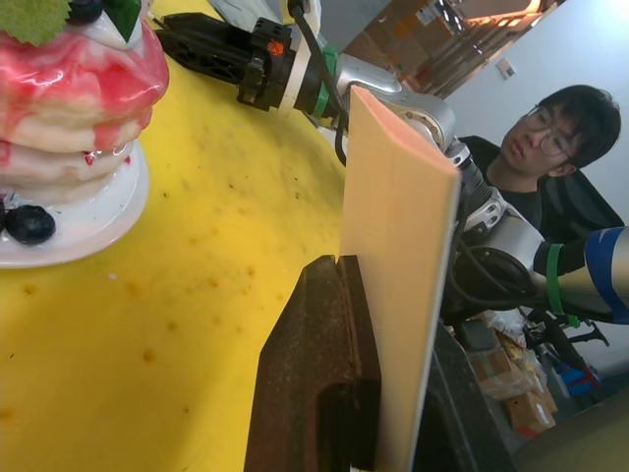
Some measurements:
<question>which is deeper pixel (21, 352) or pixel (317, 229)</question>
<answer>pixel (317, 229)</answer>
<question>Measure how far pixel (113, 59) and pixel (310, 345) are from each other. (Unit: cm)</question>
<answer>10.1</answer>
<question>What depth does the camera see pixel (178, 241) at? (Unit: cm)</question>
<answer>17.5</answer>
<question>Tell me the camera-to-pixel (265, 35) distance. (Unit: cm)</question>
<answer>26.8</answer>
